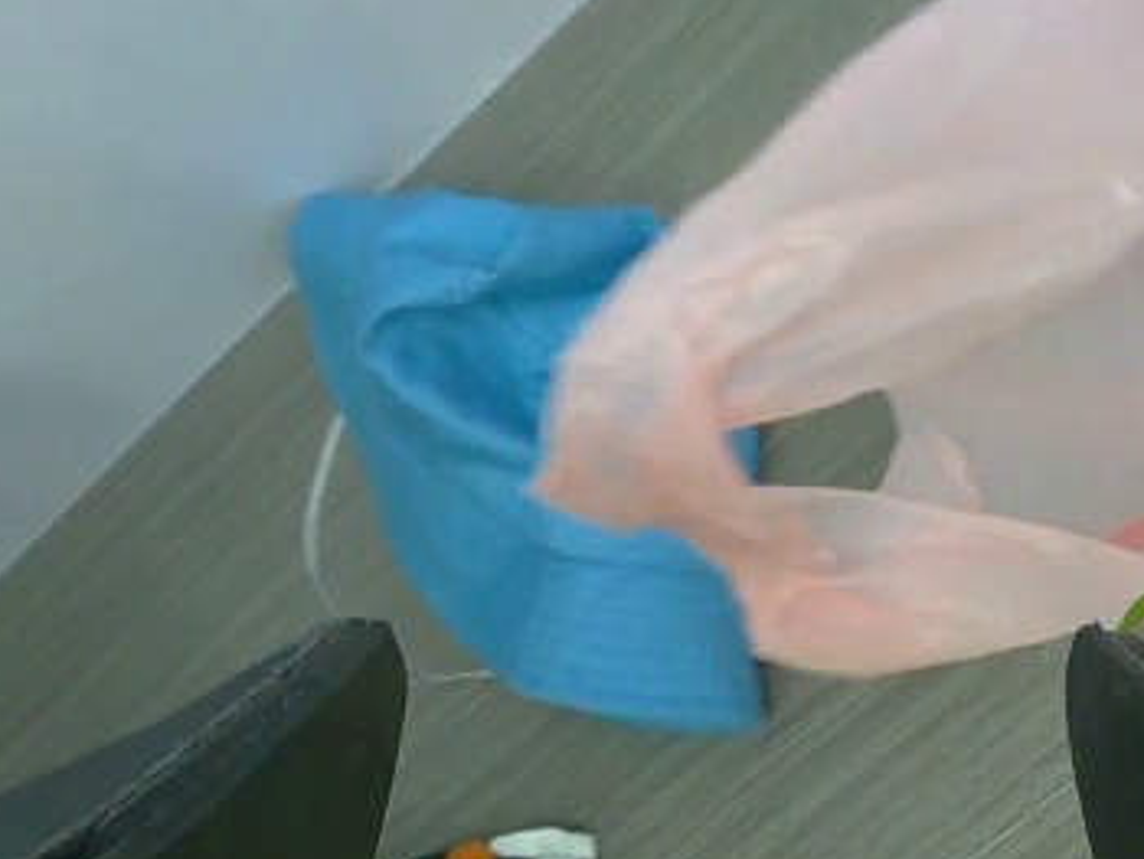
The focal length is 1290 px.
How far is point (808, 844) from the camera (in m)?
0.440
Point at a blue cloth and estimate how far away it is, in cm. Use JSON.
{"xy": [449, 298], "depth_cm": 45.3}
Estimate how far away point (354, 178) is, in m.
0.546
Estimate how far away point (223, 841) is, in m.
0.100
